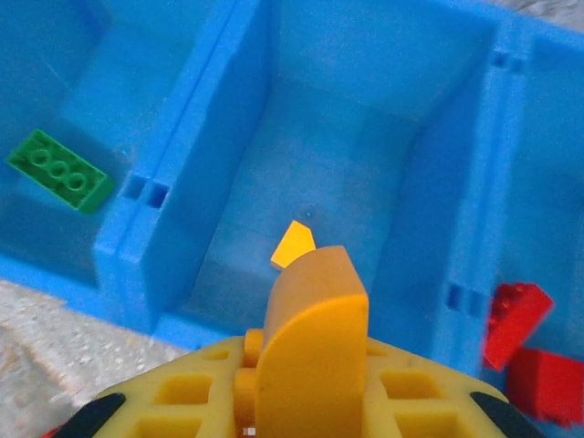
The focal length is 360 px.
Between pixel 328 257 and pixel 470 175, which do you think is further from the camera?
pixel 470 175

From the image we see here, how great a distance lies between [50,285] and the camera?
0.661ft

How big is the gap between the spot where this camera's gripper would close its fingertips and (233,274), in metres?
0.17

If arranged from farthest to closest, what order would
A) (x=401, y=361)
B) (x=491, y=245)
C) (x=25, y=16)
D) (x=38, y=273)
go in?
(x=25, y=16) > (x=38, y=273) > (x=491, y=245) > (x=401, y=361)

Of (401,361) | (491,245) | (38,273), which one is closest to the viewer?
(401,361)

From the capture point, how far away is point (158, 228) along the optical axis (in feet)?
0.53

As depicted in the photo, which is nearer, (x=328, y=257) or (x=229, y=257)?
(x=328, y=257)

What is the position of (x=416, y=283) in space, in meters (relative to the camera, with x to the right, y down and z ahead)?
(0.068, 0.035, 0.195)

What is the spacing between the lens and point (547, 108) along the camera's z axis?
0.801 feet

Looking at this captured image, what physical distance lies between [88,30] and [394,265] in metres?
0.30

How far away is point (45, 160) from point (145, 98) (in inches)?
3.49

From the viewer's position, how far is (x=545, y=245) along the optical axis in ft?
0.94

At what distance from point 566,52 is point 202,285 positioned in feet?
0.89

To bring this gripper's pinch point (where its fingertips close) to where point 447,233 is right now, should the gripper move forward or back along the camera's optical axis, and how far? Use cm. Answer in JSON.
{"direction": "forward", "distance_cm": 8.4}

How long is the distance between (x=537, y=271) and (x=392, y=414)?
0.28m

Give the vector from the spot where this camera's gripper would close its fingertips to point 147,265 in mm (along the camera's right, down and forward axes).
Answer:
(-67, -14, 68)

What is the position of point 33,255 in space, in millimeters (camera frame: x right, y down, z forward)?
(-186, 25, 252)

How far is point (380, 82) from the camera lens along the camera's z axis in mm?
273

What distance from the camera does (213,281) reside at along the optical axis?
10.16 inches

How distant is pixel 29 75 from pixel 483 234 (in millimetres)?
305

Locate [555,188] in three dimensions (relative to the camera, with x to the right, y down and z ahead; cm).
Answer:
(22.1, -2.6, 29.7)

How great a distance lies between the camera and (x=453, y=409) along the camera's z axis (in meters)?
0.06

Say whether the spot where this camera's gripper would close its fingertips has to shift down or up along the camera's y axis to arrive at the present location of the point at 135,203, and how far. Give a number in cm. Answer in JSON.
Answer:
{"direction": "up", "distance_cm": 4.2}

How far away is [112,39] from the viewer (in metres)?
0.30

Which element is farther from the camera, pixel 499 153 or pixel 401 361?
pixel 499 153

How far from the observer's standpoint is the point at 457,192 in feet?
0.60

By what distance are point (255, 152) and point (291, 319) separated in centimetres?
24.0
